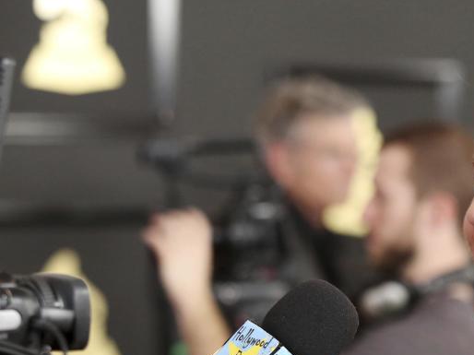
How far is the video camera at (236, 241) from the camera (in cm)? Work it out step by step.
Edge pixels: (158, 138), (257, 318)
Physical span ≈ 25.2 cm
Span in pixels = √((257 − 158)² + (318 − 138)²) = 205 px
Focal length ≈ 2770 px
Depth = focal length × physical span ÷ span in pixels = 2770 × 25.2 ÷ 205 = 340.5 cm
